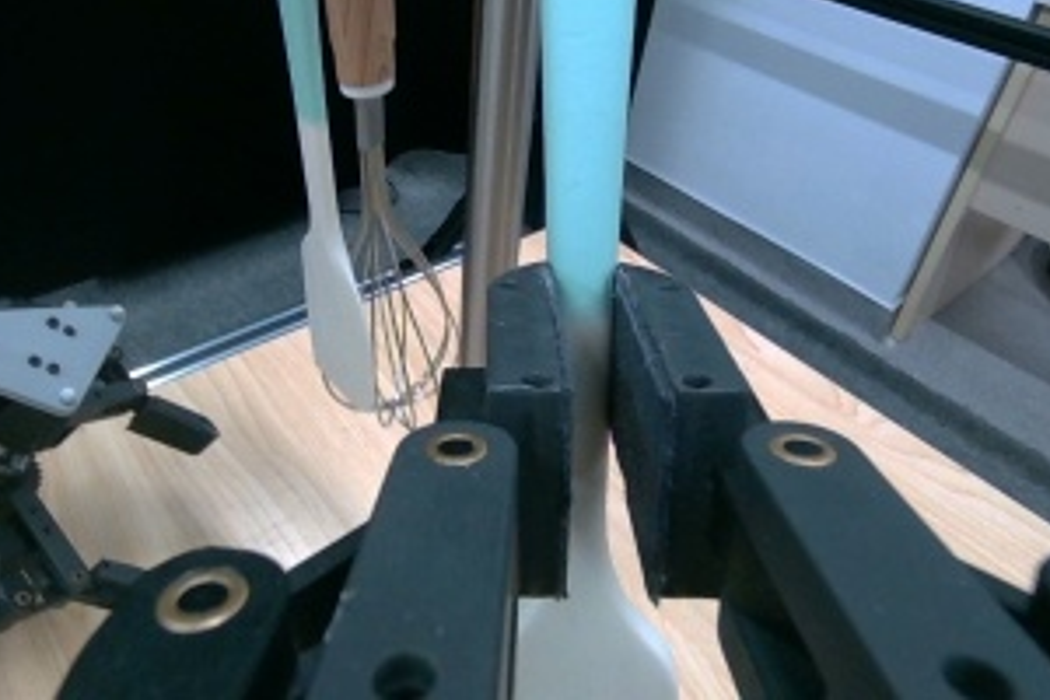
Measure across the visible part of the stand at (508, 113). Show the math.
Physical size ≈ 1.6 cm
Endpoints: (473, 112), (529, 115)
Apparent size = √((529 - 473)² + (115 - 112)²) = 56 px
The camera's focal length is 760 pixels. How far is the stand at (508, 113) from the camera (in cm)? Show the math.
Distance = focal length · physical size / apparent size = 760 · 1.6 / 56 = 21.7 cm
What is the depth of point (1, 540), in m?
0.295
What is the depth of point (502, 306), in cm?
9.4
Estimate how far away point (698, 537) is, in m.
0.080
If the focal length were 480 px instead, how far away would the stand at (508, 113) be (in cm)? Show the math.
Distance = focal length · physical size / apparent size = 480 · 1.6 / 56 = 13.7 cm
